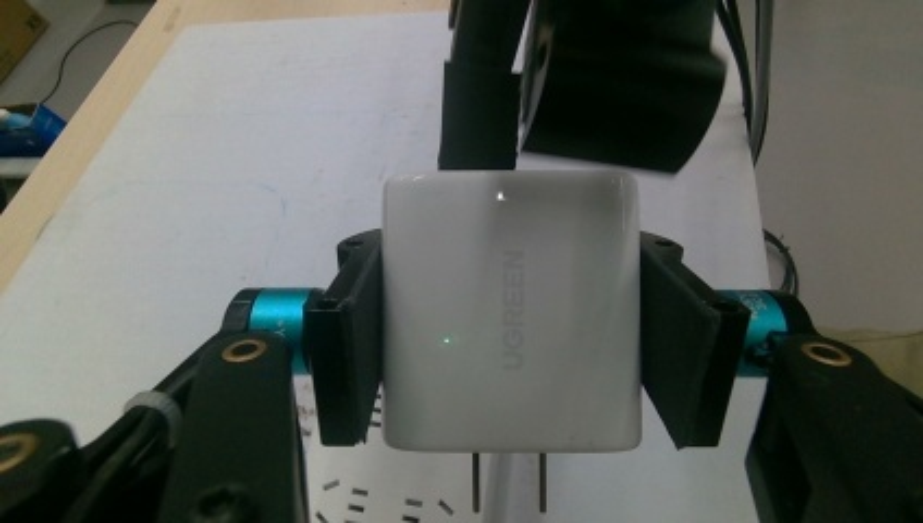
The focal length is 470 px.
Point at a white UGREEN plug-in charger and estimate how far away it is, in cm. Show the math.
Pixel: (510, 242)
Edge pixels: (511, 173), (511, 449)
Apparent span = 449 - 173 = 276 px
Real span: about 5.2 cm
Distance from the camera = focal length * real span / apparent span = 470 * 5.2 / 276 = 8.9 cm
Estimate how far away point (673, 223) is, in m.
0.275
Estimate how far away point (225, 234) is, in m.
0.329
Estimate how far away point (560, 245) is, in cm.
8.8
